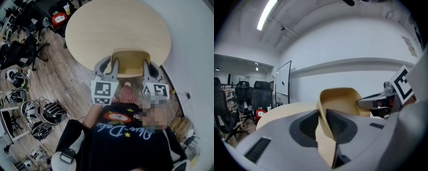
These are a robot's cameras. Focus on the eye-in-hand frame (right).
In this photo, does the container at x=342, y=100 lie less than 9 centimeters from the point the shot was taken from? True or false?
false
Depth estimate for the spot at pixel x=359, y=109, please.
I'd estimate 13.8 centimeters.
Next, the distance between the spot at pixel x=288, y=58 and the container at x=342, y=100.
The distance is about 221.1 centimeters.
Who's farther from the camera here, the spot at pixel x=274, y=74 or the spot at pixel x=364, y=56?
The spot at pixel x=274, y=74, it's more distant.
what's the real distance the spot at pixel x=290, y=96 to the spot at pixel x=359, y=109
Around 183.5 centimeters.
